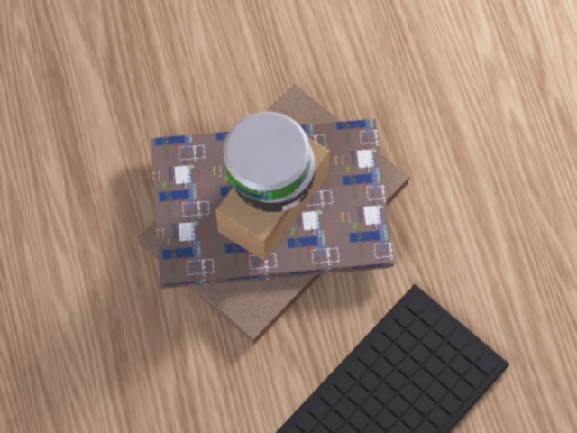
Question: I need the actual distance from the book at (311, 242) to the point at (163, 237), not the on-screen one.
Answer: around 16 cm

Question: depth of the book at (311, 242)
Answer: around 147 cm

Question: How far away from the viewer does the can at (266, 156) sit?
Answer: around 137 cm

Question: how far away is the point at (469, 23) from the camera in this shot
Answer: around 161 cm

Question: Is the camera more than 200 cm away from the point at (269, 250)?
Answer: no

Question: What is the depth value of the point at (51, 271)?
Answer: around 150 cm

